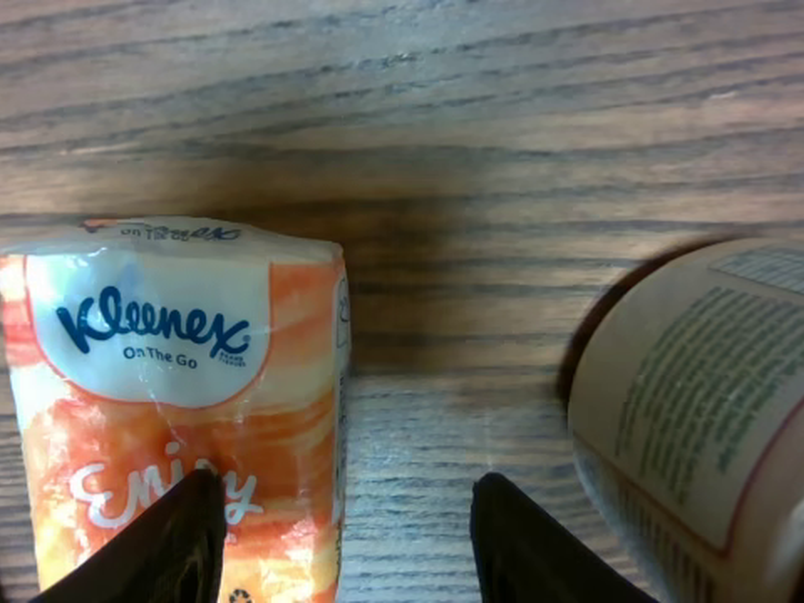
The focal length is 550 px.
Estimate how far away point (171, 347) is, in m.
0.084
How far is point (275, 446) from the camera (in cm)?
8.7
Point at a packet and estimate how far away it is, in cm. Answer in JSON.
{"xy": [178, 317], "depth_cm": 8.3}
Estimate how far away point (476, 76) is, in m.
0.098
